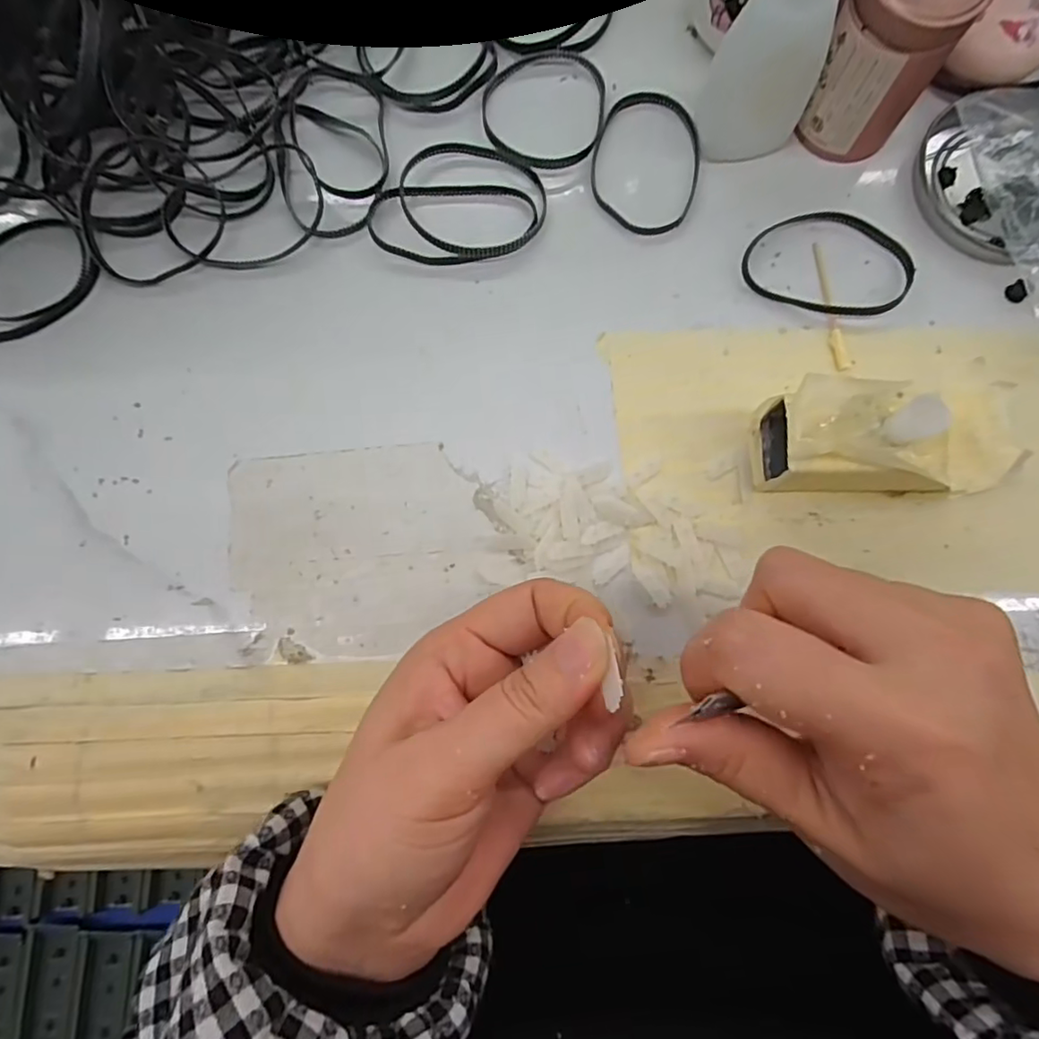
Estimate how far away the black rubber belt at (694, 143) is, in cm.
26.8
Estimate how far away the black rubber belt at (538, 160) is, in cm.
27.1
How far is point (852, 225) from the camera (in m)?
0.258
